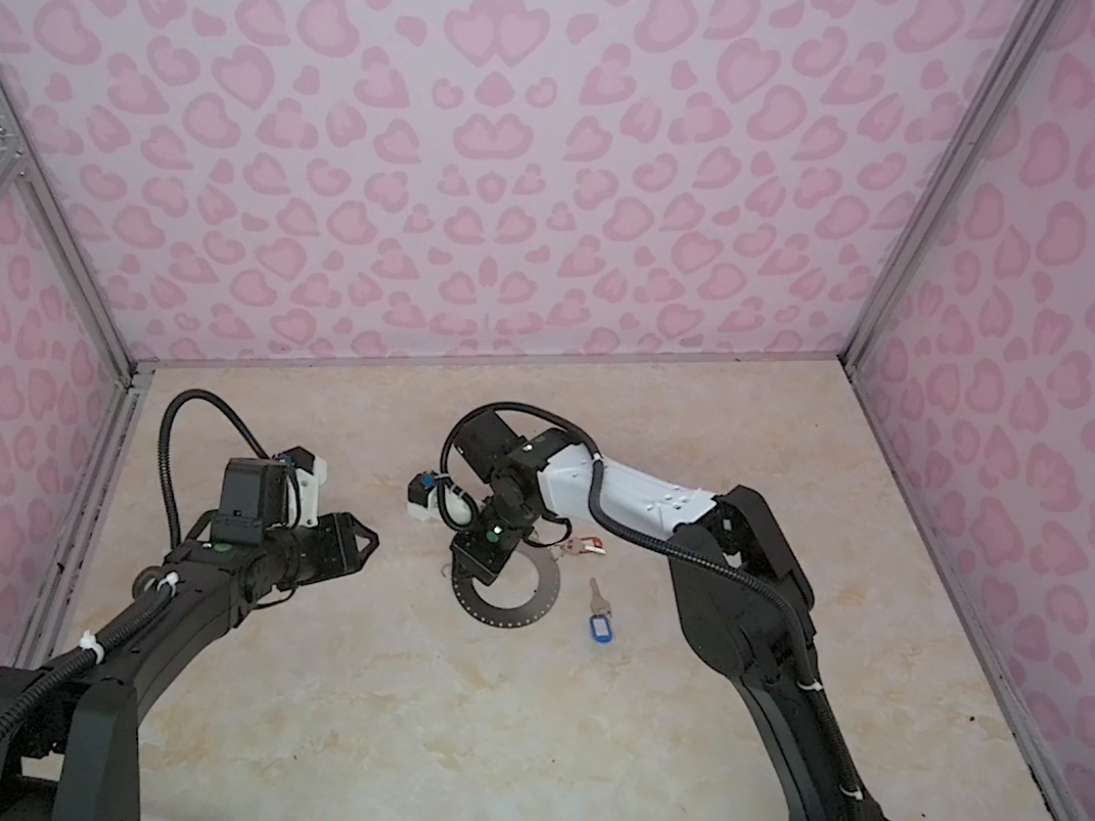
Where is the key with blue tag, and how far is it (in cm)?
(601, 631), 92.6 cm
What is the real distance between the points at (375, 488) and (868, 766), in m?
0.677
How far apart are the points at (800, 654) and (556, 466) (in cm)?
26.0
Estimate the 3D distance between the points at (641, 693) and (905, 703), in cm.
30.1
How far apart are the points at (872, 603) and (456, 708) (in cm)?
54.0
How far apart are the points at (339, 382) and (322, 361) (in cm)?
6.1
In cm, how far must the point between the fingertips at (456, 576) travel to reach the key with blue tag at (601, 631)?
19.1
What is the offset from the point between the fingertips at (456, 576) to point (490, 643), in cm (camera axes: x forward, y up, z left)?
-4.6, -7.3, -4.1
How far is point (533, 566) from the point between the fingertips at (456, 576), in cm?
10.3
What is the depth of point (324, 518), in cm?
80.7
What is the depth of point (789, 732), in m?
0.622
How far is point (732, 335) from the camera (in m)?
1.226
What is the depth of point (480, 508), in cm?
89.3
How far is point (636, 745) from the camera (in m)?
0.854
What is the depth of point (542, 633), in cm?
93.5
